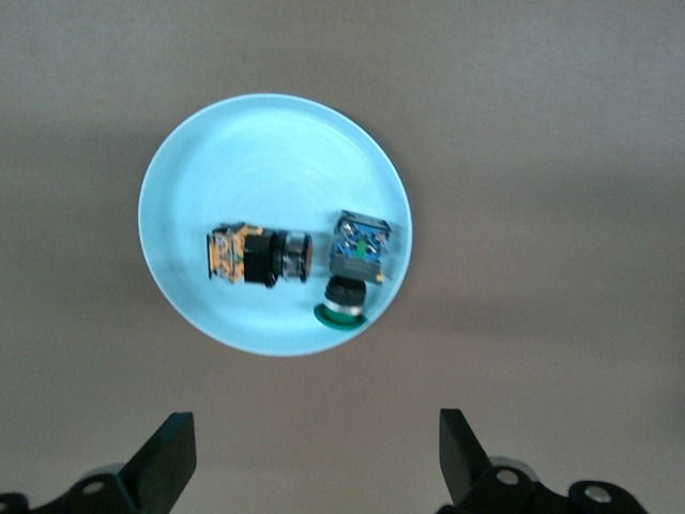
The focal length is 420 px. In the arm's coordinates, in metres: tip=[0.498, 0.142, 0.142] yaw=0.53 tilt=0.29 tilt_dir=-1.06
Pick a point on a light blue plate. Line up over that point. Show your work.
Light blue plate: pixel (272, 161)
Spot straight below the gripper: (331, 281)
Error right in the image: about -0.038 m
Error up in the image: about 0.079 m
Image right, in the arm's axes = (cos(yaw), sin(yaw)) = (cos(0.53), sin(0.53)) = (0.863, 0.506)
Image up, in the arm's axes = (-sin(yaw), cos(yaw)) = (-0.506, 0.863)
Move = error right * image right + error up * image up = -0.038 * (0.863, 0.506) + 0.079 * (-0.506, 0.863) = (-0.073, 0.049) m
Goal = tip + move = (0.498, 0.142) + (-0.073, 0.049) = (0.425, 0.191) m
Length of the move = sqrt((-0.073)^2 + 0.049^2) = 0.088 m
Lined up to begin with (within 0.02 m)? 0.088 >= 0.02, so no
